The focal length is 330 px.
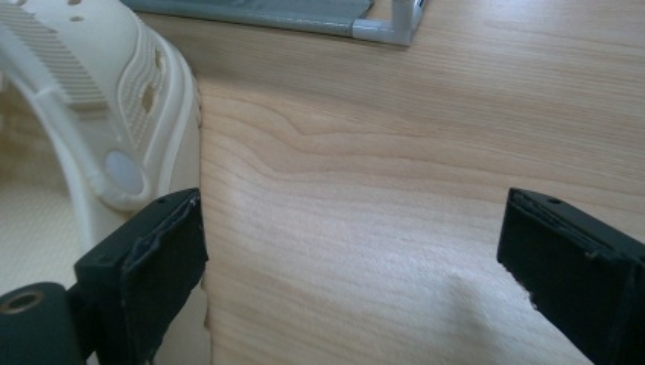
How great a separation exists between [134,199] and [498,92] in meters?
0.17

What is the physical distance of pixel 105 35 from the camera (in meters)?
0.15

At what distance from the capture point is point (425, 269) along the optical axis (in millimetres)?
131

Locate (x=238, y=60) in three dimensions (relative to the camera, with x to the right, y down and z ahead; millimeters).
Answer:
(-55, -80, 216)

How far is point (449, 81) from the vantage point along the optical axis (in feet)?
0.58

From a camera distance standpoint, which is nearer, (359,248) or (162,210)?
(162,210)

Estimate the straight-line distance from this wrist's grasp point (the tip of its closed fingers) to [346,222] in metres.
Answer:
0.04

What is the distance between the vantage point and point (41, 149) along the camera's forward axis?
0.563 feet

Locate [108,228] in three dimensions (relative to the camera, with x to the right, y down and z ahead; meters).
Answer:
(-0.065, 0.014, 0.100)

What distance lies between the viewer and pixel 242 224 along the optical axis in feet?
0.51

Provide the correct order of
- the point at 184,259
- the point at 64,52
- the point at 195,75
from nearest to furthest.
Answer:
the point at 184,259, the point at 64,52, the point at 195,75

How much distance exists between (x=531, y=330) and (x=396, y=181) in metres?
0.07

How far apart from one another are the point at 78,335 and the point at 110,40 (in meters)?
0.14

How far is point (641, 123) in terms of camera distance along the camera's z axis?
146 mm

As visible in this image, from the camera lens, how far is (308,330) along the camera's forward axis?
12.7 centimetres

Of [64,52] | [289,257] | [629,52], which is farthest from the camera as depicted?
[629,52]

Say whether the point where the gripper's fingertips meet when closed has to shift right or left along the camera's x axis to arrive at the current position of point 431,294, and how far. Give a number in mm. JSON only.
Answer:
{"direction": "right", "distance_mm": 33}

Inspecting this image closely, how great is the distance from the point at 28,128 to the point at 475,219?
9.05 inches

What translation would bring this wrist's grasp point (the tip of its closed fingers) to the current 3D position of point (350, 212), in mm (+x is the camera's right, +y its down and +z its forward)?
(4, 7, 36)

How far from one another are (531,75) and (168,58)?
0.20 m

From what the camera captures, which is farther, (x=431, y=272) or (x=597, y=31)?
(x=597, y=31)

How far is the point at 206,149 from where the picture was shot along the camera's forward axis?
0.18 metres

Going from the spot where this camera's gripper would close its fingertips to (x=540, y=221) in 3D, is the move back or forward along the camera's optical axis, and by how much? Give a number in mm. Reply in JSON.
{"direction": "back", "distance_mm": 38}

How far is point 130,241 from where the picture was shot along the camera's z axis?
0.07 metres

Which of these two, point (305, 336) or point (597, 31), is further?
point (597, 31)

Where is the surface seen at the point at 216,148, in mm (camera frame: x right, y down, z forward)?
(-58, -19, 181)
